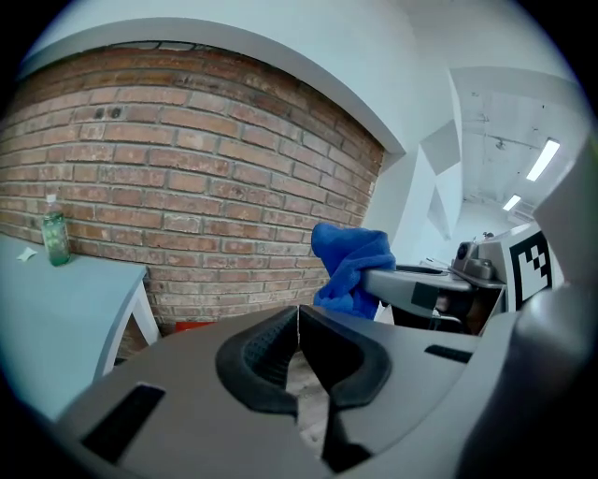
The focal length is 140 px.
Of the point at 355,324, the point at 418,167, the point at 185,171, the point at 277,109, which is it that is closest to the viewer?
the point at 355,324

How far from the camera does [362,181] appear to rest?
0.648m

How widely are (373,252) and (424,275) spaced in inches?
2.15

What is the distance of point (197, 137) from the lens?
0.292m

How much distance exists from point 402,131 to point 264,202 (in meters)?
0.674

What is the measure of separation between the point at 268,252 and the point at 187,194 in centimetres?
33.6

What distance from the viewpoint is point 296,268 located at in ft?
2.070

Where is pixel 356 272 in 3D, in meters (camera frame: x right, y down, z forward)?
(0.056, 0.034, 0.132)

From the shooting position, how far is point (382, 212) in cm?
66.3

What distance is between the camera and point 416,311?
9.2cm

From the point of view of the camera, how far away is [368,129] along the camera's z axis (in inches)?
19.09

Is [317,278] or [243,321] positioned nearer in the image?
[243,321]

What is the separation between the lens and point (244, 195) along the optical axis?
1.372ft

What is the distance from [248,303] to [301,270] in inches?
11.10

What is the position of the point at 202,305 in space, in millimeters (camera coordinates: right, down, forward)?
(-384, 265, 462)

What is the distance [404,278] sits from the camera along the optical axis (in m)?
0.102

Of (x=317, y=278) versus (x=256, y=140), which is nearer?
(x=256, y=140)

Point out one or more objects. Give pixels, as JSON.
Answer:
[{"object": "cloth", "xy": [349, 272]}]
